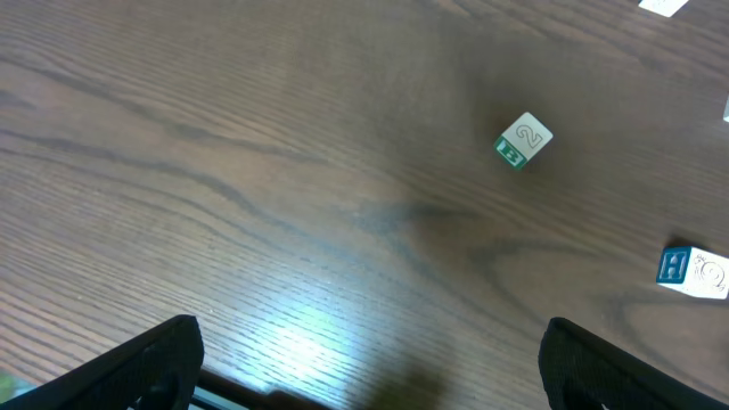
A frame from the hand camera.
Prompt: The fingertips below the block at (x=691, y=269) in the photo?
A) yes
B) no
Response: A

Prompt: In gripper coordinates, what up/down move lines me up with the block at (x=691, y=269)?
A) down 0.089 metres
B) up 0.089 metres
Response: A

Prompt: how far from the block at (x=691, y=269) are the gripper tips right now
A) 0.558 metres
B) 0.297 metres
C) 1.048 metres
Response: B

